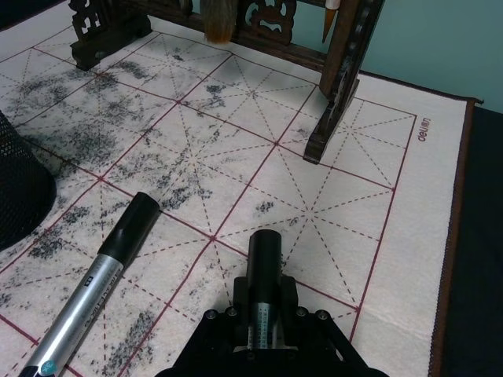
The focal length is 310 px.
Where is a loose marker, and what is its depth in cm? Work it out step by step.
Position in the image: (102, 279)
Opposite edges: (79, 283), (105, 300)
Apparent span = sqrt((105 - 79)^2 + (300 - 283)^2) = 31 px
True span ≈ 1.7 cm
Depth = focal length * true span / apparent span = 310 * 1.7 / 31 = 17.0 cm
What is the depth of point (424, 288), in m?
0.188
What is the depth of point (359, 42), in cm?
19.9
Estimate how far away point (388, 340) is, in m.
0.170
